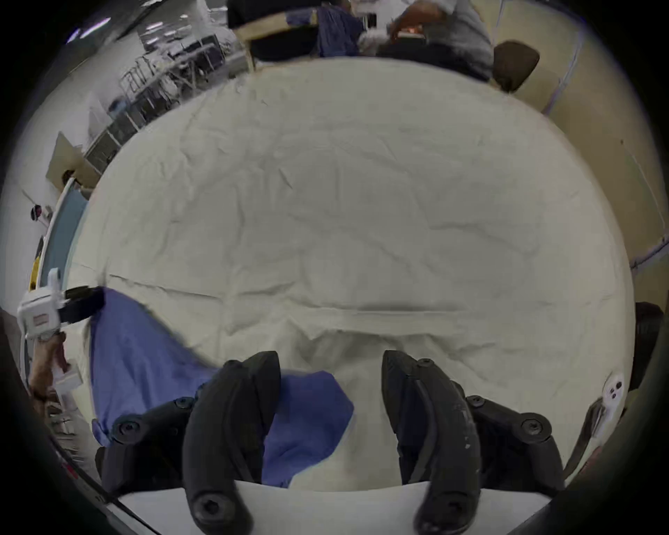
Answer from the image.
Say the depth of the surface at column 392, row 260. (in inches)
6.1
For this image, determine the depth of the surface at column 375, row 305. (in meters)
0.144
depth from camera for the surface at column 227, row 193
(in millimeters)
198
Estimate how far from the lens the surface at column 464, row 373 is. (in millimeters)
119
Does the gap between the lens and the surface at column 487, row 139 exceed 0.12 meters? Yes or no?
Yes.
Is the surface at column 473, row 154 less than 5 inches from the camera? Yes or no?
No.
